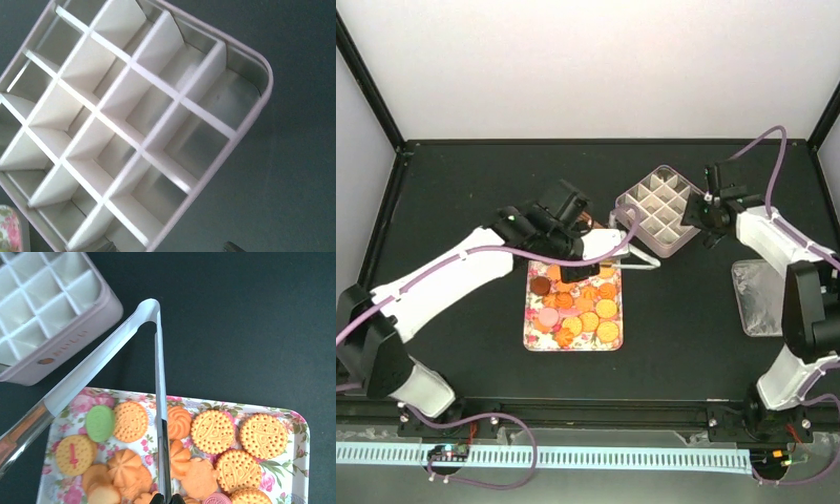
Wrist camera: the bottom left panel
Depth of the pale pink box near <78, 338> from the viewer, in inches? Just the number.
Answer: 11.7
Could you estimate how far the surface at <143, 389> is from the camera, in inches? Just the number.
Answer: 11.5
What's the range from the camera to the cookies near <214, 431>, in inches? Just the number.
Answer: 10.2
distance from the cookies near <214, 431> to the surface at <202, 345>, in inches? Just the number.
Answer: 4.2
What's the distance to the surface at <202, 345> from the camera position, in inches? Just the number.
Answer: 11.4
